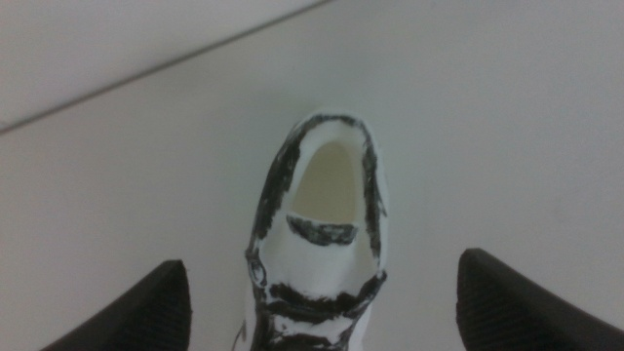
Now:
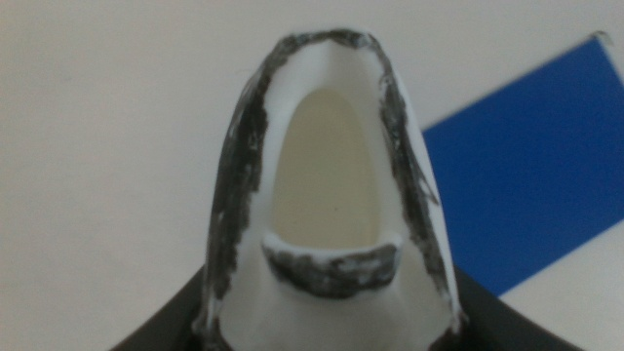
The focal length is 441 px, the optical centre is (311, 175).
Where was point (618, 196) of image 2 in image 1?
out of view
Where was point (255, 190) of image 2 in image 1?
moved
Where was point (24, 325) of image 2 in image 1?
out of view
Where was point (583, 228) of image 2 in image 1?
out of view
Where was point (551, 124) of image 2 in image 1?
out of view
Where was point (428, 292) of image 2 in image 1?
on the gripper
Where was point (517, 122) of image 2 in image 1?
out of view
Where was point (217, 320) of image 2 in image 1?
on the gripper
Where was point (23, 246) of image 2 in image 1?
out of view
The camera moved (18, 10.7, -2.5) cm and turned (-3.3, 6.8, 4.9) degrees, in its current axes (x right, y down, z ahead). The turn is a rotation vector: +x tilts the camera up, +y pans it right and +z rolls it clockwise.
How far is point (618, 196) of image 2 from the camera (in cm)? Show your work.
Same point in image 1: out of view, so can't triangulate
Depth by eye ≈ 25.7 cm
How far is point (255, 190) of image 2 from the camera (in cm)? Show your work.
Same point in image 1: it moved, so can't triangulate
Depth by eye ≈ 7.8 cm
